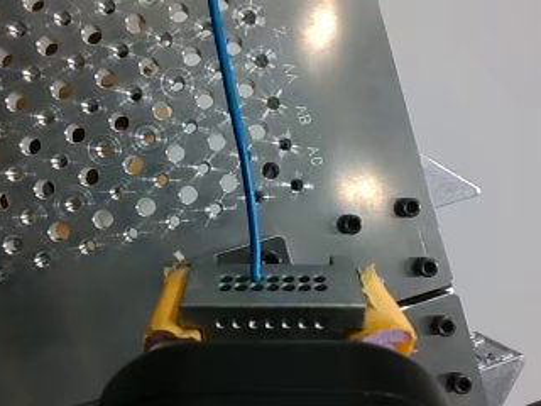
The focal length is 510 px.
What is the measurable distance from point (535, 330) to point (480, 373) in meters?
0.046

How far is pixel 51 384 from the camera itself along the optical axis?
0.746 ft

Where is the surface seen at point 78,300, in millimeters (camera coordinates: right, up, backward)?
(-87, -44, -229)

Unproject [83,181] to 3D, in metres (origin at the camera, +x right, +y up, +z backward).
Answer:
(-0.084, 0.009, -0.229)

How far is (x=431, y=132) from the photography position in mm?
264

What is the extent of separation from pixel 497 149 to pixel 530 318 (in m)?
0.096

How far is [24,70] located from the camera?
0.741 feet

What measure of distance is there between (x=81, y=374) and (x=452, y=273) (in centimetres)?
19.3

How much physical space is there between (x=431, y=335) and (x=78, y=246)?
0.173 metres

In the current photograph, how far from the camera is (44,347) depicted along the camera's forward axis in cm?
22.7

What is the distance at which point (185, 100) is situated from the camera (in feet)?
0.769

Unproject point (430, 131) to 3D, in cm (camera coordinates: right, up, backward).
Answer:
(8.2, 3.7, -26.4)

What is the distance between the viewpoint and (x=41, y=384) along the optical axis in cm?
22.7

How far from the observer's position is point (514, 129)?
0.888 ft

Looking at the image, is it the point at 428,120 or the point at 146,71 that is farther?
the point at 428,120

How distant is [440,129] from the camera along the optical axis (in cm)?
26.5

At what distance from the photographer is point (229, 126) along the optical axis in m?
0.237

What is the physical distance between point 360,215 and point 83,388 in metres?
0.151

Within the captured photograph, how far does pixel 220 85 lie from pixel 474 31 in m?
0.134

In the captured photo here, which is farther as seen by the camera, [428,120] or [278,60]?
[428,120]
